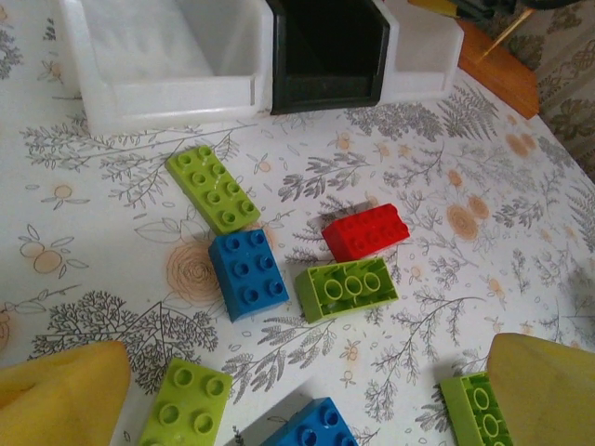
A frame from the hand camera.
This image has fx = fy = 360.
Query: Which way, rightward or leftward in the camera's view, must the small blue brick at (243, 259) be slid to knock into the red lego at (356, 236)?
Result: rightward
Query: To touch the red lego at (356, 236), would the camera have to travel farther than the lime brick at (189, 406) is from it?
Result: yes
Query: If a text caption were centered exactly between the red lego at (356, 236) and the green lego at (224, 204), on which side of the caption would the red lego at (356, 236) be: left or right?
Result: right
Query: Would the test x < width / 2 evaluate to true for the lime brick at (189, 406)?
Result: yes
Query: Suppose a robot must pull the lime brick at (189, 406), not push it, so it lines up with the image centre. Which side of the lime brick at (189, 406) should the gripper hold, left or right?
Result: right
